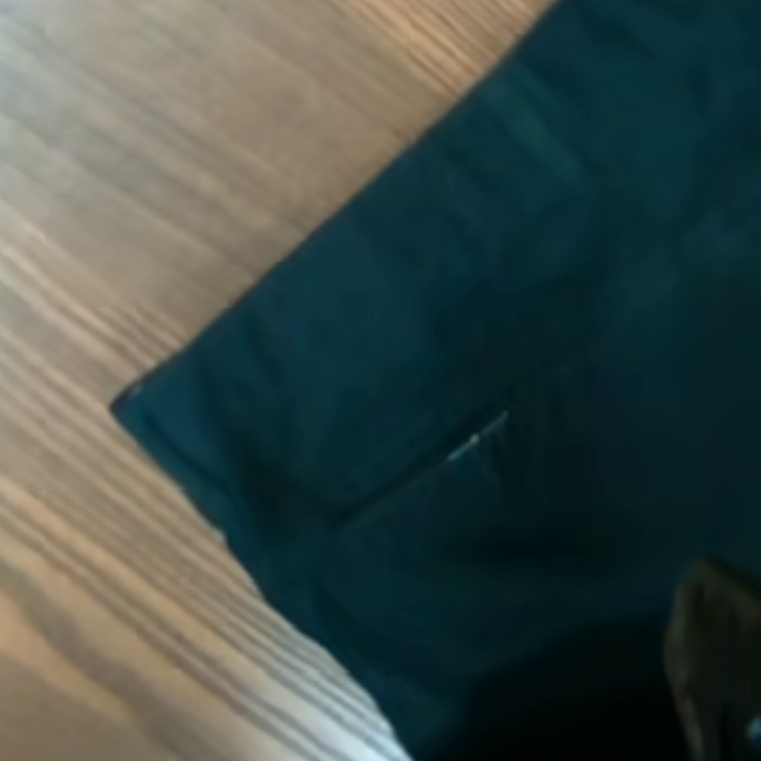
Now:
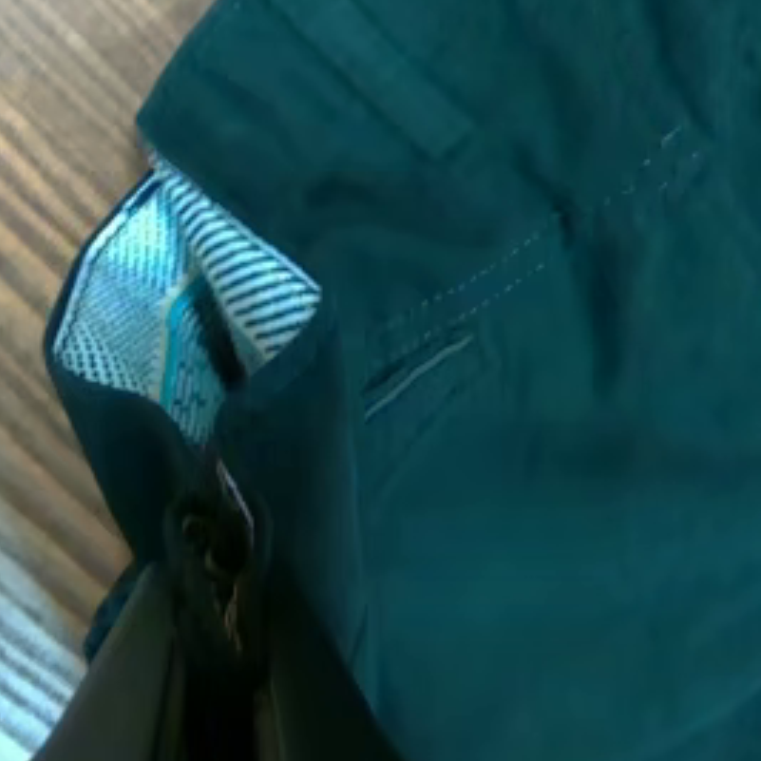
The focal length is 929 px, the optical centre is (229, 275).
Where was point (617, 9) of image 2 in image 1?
[549, 227]
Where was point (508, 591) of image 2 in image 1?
[569, 592]
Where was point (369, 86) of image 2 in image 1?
[388, 300]
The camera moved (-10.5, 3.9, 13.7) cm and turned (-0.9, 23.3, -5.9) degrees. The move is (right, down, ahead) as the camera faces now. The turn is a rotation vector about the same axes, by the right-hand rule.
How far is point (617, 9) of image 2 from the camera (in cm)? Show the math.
In image 1: (549, 227)
Lens distortion: small
With the camera's turn undone = (549, 227) rotated by (0.9, -23.3, 5.9) degrees = (164, 228)
Shift in x = 164 - 617 = -453 px
Pixels from centre = 164 - 229 = -65 px
Depth = (focal length · move right - pixels from centre · move ahead) / shift = (929 · (-10.5) - (-65) · 13.7) / (-453) = (-9754.5 - (-890.5)) / (-453) = -8864 / (-453) = 19.6 cm
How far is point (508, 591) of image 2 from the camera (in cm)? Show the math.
In image 1: (569, 592)
Lens distortion: small
With the camera's turn undone = (569, 592) rotated by (0.9, -23.3, 5.9) degrees = (146, 572)
Shift in x = 146 - 508 = -362 px
Pixels from centre = 146 - 229 = -83 px
Depth = (focal length · move right - pixels from centre · move ahead) / shift = (929 · (-10.5) - (-83) · 13.7) / (-362) = (-9754.5 - (-1137.1)) / (-362) = -8617.4 / (-362) = 23.8 cm
